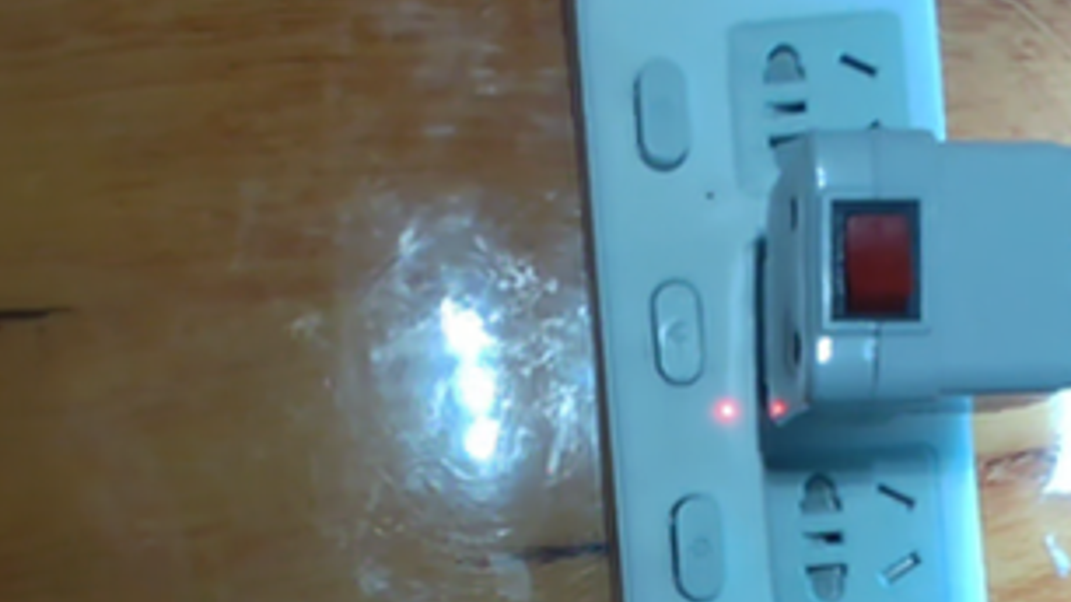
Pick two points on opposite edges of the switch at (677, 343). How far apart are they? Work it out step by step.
True size ≈ 2.0 cm
Edges: (677, 281), (677, 383)
Apparent size = 383 - 281 = 102 px
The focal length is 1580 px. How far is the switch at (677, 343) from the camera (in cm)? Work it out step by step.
Distance from the camera = focal length × true size / apparent size = 1580 × 2.0 / 102 = 31.0 cm
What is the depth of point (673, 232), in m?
0.309
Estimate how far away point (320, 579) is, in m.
0.336
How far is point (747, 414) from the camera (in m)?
0.307
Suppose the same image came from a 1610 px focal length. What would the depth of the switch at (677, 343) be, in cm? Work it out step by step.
Distance from the camera = focal length × true size / apparent size = 1610 × 2.0 / 102 = 31.6 cm
